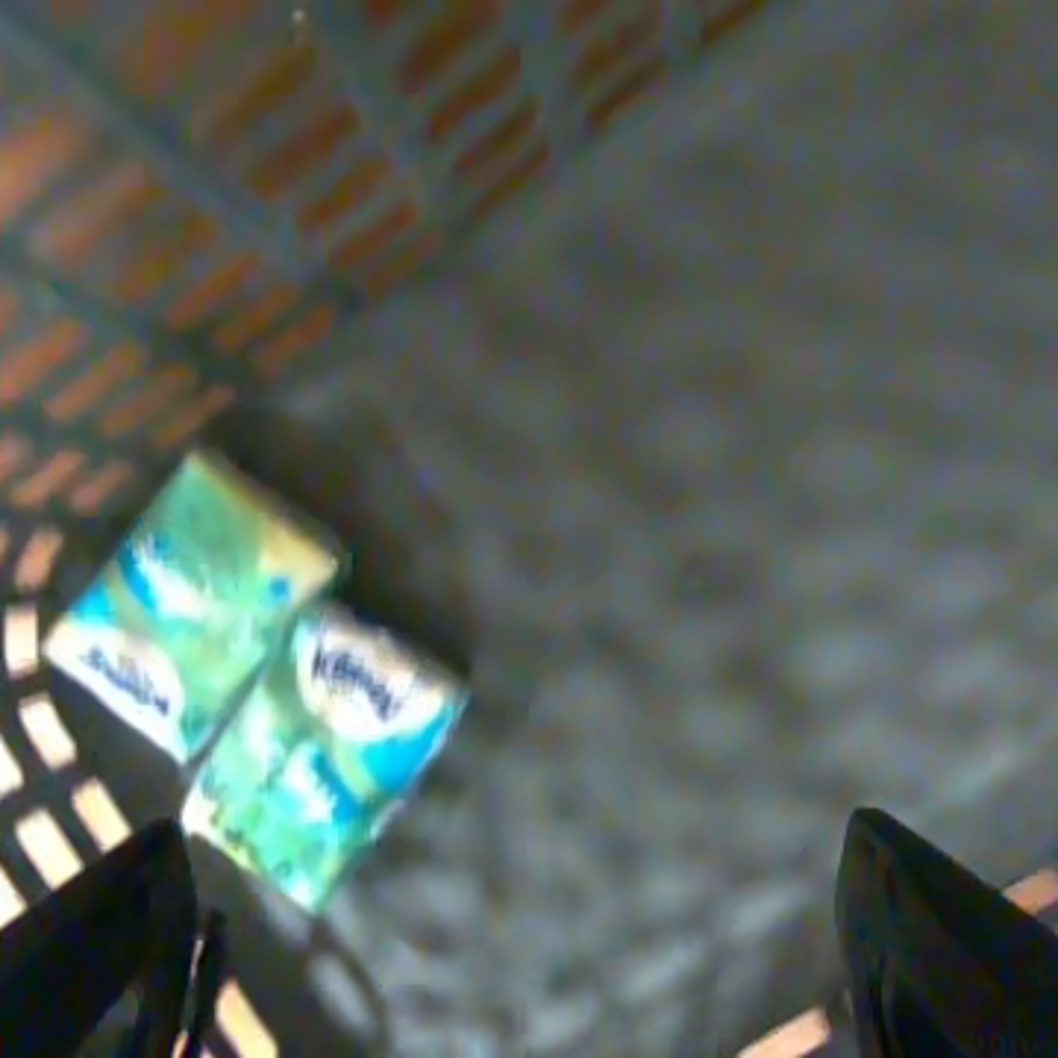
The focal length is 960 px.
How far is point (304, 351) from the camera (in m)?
0.269
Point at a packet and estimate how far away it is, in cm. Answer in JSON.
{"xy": [163, 636], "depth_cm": 26.1}
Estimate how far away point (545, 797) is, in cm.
28.3
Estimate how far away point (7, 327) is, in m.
0.185
